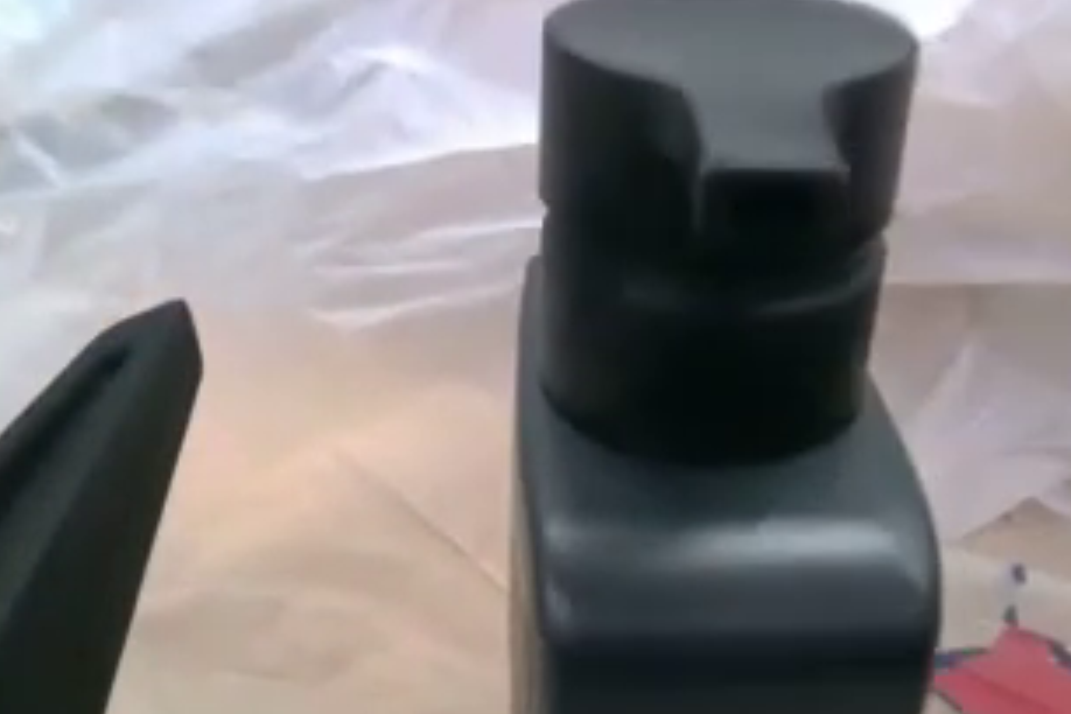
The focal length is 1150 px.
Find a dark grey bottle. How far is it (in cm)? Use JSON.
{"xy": [729, 586], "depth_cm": 9.7}
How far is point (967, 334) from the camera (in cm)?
26.3
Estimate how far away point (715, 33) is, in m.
0.09
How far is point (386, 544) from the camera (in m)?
0.24
